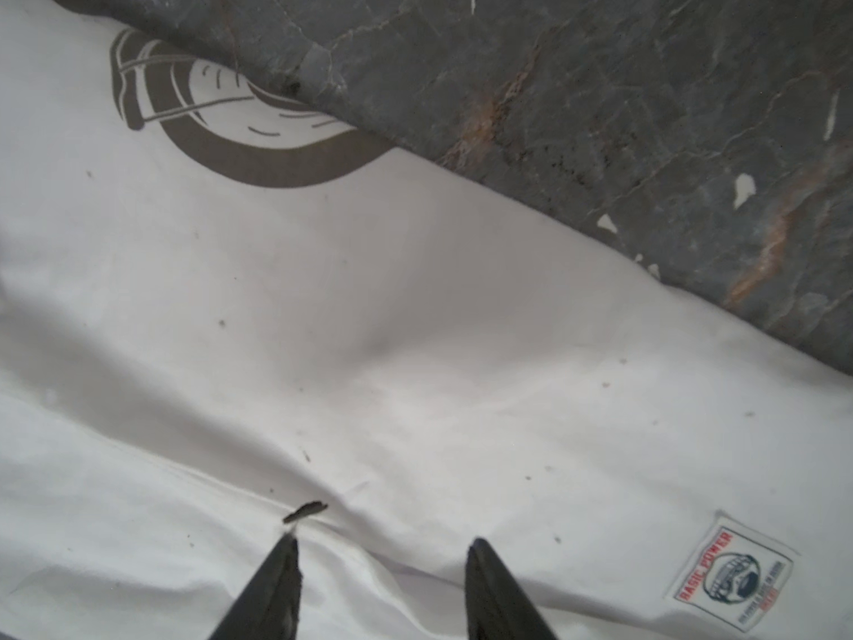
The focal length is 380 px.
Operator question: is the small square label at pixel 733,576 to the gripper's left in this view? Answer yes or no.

no

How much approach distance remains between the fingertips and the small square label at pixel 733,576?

Something like 27 millimeters.

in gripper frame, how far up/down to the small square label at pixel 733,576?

Move the gripper 52 millimeters down.

